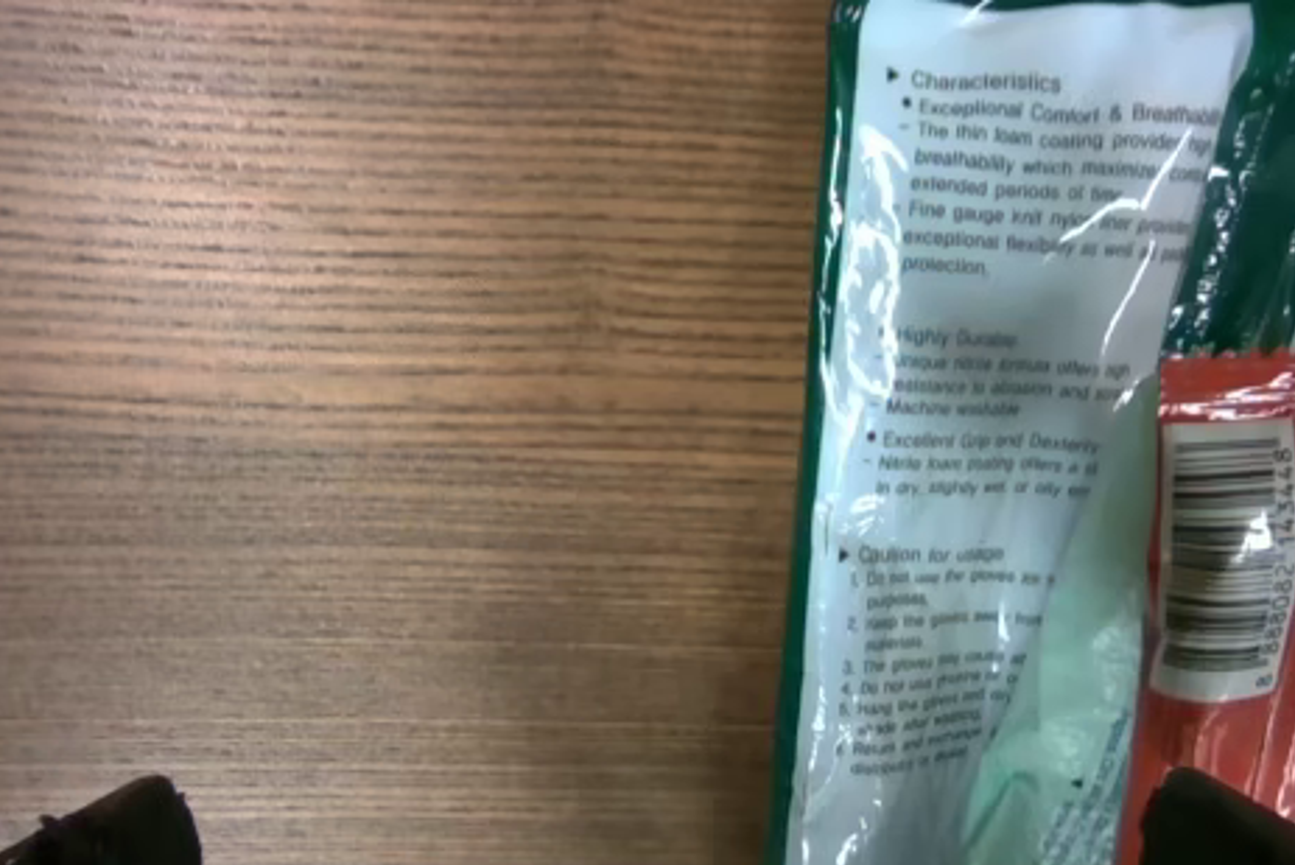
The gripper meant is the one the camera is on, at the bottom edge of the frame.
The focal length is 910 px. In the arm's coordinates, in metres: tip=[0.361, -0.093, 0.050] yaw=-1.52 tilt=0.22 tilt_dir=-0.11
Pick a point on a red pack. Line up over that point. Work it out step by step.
Red pack: pixel (1274, 488)
Spot straight below the gripper: (655, 622)
Gap right in the picture ≈ 0.067 m
Gap up in the picture ≈ 0.034 m
Picture right, in the arm's axes = (cos(yaw), sin(yaw)) = (cos(-1.52), sin(-1.52)) = (0.051, -0.999)
Picture up, in the arm's axes = (-sin(yaw), cos(yaw)) = (0.999, 0.051)
Move = gap right × picture right + gap up × picture up = 0.067 × (0.051, -0.999) + 0.034 × (0.999, 0.051) = (0.037, -0.065) m
Target = tip + move = (0.361, -0.093) + (0.037, -0.065) = (0.398, -0.158) m
Distance to move = √(0.037² + (-0.065)²) = 0.075 m
Lined up before moving (within 0.02 m)? 0.075 ≥ 0.02, so no
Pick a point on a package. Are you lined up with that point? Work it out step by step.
Package: pixel (1025, 110)
Spot straight below the gripper: (655, 622)
Gap right in the picture ≈ 0.050 m
Gap up in the picture ≈ 0.079 m
Picture right, in the arm's axes = (cos(yaw), sin(yaw)) = (cos(-1.52), sin(-1.52)) = (0.051, -0.999)
Picture up, in the arm's axes = (-sin(yaw), cos(yaw)) = (0.999, 0.051)
Move = gap right × picture right + gap up × picture up = 0.050 × (0.051, -0.999) + 0.079 × (0.999, 0.051) = (0.081, -0.046) m
Target = tip + move = (0.361, -0.093) + (0.081, -0.046) = (0.442, -0.139) m
Distance to move = √(0.081² + (-0.046)²) = 0.093 m
Lined up (within 0.02 m)? 0.093 ≥ 0.02, so no
